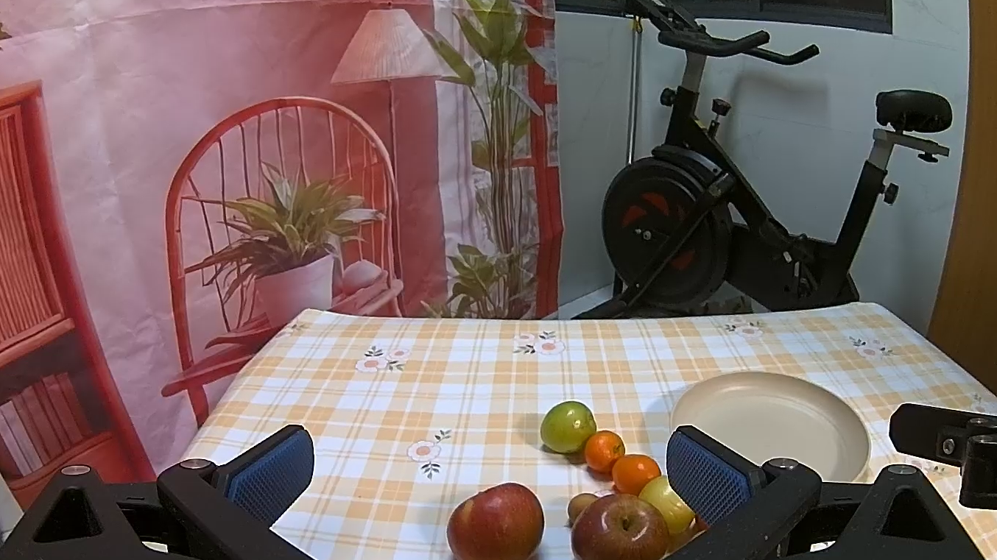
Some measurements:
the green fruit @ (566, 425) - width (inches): 1.6
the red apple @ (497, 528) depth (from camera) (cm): 33.8
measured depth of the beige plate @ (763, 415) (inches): 19.0
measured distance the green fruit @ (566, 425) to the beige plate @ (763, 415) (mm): 205
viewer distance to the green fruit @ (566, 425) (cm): 45.8
